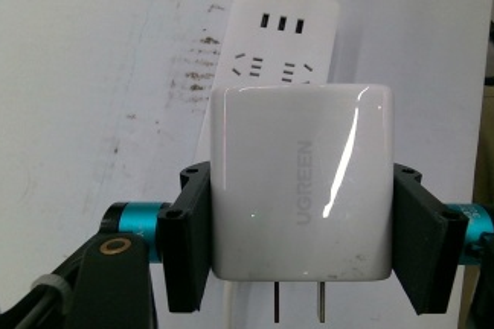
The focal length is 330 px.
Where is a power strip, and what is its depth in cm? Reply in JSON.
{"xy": [281, 31], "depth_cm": 26.0}
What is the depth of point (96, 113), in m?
0.285
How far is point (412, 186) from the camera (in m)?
0.090
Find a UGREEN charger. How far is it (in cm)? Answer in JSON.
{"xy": [301, 136], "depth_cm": 9.1}
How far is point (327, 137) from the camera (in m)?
0.091
